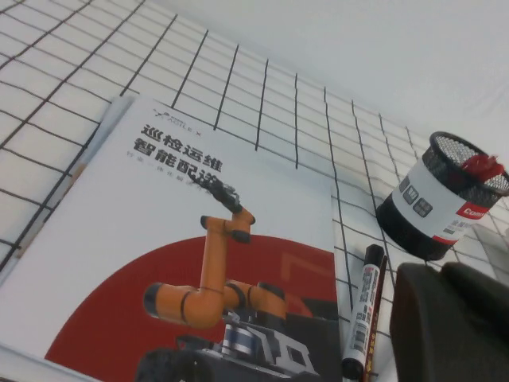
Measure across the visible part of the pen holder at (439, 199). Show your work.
Physical span ≈ 12.9 cm
Edge pixels: (406, 250), (481, 150)
Span in the image = √((481 - 406)² + (250 - 150)²) = 125 px
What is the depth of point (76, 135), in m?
0.393
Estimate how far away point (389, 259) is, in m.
0.452
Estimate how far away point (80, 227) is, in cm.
31.5
